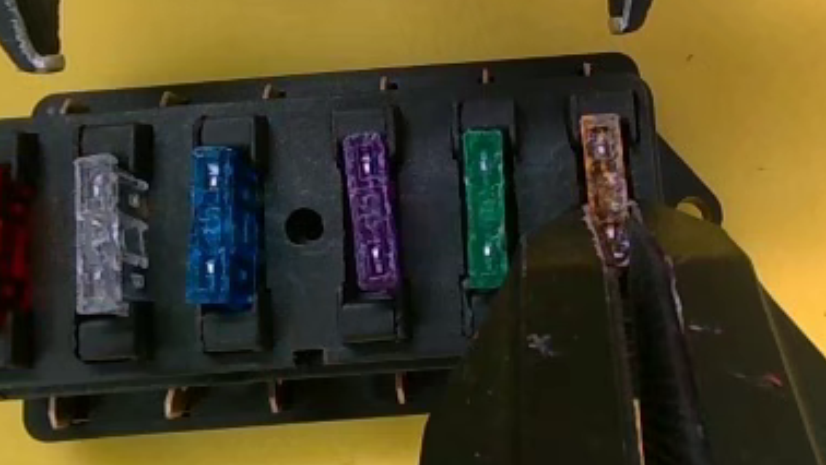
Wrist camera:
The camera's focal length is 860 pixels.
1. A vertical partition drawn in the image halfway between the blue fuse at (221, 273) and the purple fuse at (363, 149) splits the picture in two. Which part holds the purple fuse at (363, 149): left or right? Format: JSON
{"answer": "right"}
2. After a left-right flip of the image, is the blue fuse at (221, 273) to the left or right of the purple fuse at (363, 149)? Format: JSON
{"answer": "right"}
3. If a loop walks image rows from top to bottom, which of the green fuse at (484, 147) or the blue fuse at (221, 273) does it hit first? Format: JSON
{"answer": "the green fuse"}
